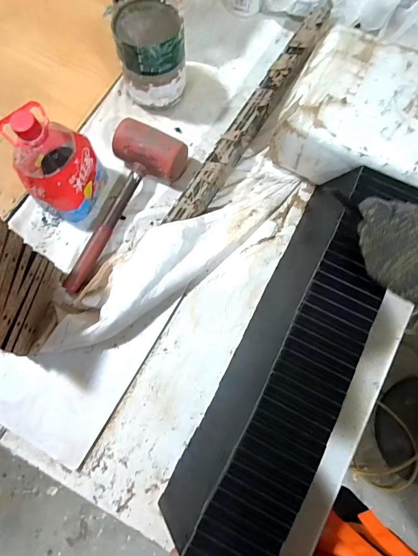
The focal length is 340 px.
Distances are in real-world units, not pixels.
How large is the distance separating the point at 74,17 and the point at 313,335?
2.289ft

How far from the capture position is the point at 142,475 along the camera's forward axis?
17.44 inches

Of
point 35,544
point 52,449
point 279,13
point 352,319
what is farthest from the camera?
point 35,544

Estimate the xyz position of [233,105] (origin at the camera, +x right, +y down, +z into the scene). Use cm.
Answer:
(4.3, -30.2, 59.6)

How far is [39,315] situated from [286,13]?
2.195ft

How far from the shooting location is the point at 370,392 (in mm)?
466

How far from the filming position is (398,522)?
114.6cm

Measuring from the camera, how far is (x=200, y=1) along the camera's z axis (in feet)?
2.13

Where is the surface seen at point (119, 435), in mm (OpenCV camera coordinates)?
(-121, 215, 455)

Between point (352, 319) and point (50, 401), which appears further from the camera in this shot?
point (50, 401)

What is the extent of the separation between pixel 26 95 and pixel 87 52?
0.441ft

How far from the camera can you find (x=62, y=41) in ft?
2.04

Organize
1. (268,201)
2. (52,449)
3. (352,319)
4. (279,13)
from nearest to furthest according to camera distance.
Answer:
1. (352,319)
2. (52,449)
3. (268,201)
4. (279,13)

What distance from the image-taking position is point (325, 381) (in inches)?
15.02

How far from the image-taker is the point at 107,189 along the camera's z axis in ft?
1.82

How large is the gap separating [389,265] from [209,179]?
0.28 metres

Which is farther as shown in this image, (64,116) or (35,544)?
(35,544)

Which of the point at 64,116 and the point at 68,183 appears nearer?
the point at 68,183

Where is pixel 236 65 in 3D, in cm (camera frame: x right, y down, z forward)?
(5.0, -38.2, 61.5)

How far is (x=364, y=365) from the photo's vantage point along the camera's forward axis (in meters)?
0.49

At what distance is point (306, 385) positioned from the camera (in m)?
0.38

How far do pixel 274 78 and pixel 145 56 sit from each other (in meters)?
0.21

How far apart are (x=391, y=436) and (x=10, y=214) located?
1366 millimetres
